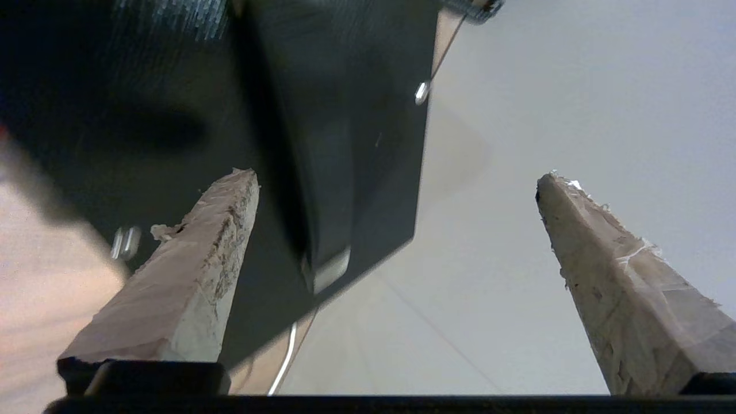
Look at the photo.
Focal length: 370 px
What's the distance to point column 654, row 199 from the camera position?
The camera is 31.5 centimetres from point column 654, row 199.
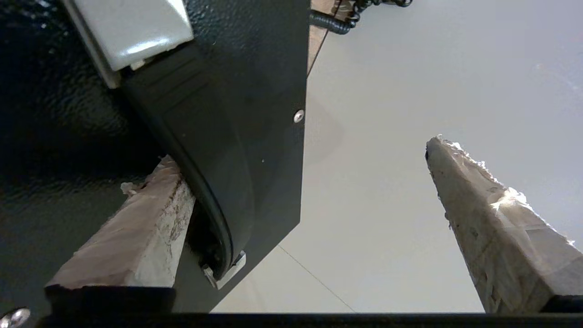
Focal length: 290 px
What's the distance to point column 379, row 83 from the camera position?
The camera is 36.8 centimetres from point column 379, row 83.
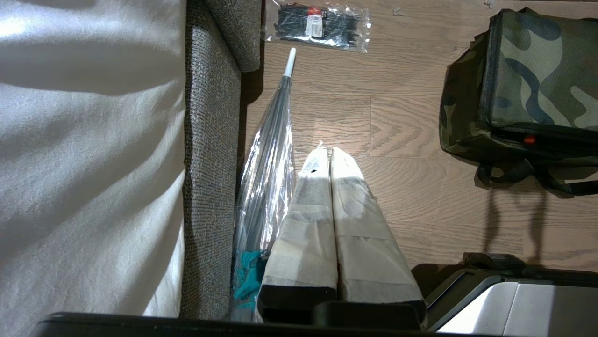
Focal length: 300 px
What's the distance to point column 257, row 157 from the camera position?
The camera is 61.4 centimetres from point column 257, row 157.
